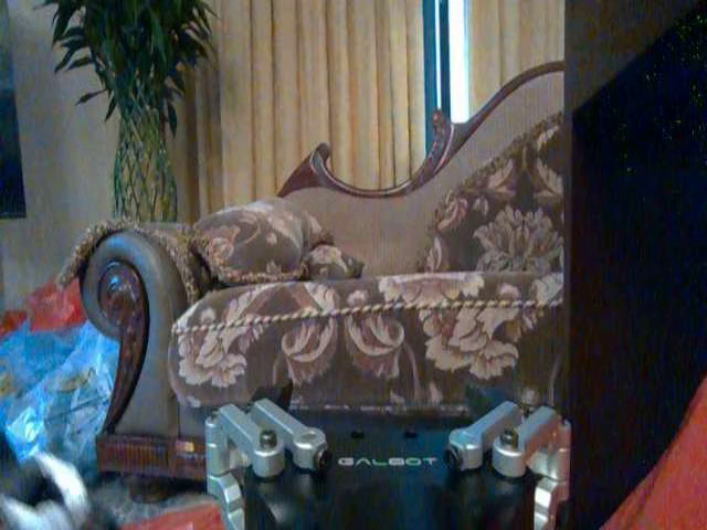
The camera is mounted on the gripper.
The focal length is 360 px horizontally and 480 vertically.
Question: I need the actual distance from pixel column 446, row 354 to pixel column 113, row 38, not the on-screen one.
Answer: Around 195.1 cm, point to point.

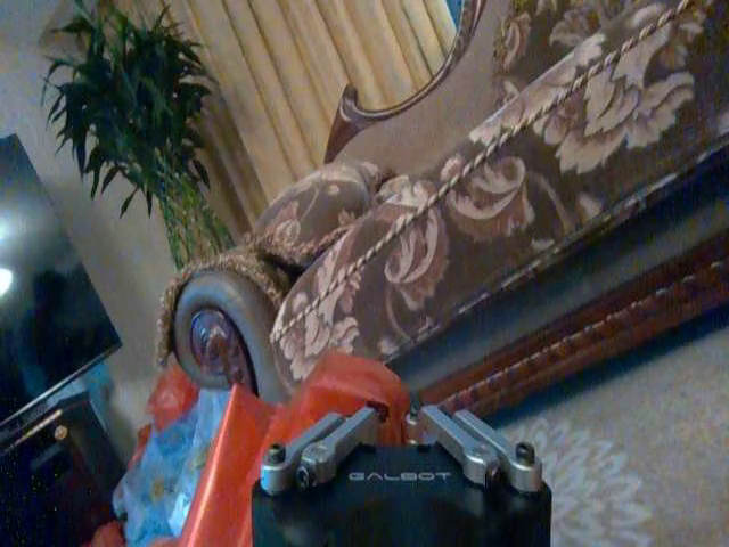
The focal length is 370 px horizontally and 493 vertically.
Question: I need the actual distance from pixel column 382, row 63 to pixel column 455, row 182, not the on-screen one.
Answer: Around 172.1 cm, point to point.

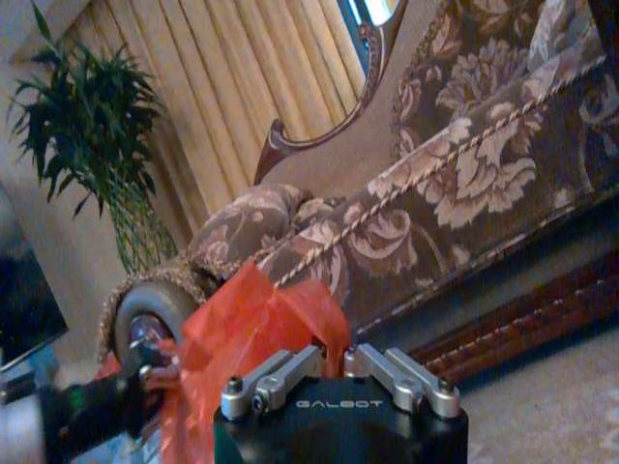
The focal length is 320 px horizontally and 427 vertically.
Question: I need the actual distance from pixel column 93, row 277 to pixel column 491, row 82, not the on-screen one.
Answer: Around 255.1 cm, point to point.

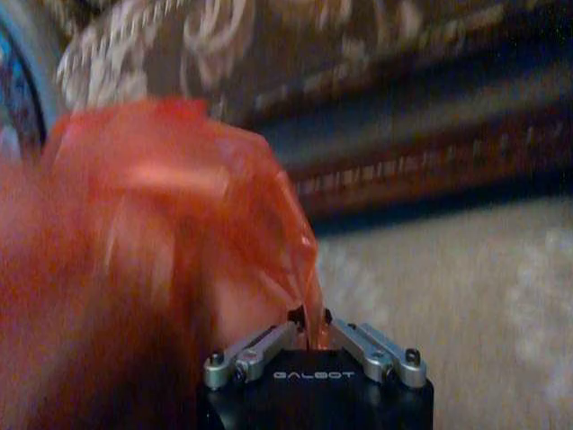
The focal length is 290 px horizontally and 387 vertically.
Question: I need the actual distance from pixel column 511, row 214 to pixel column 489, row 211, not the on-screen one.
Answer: Around 3.5 cm, point to point.

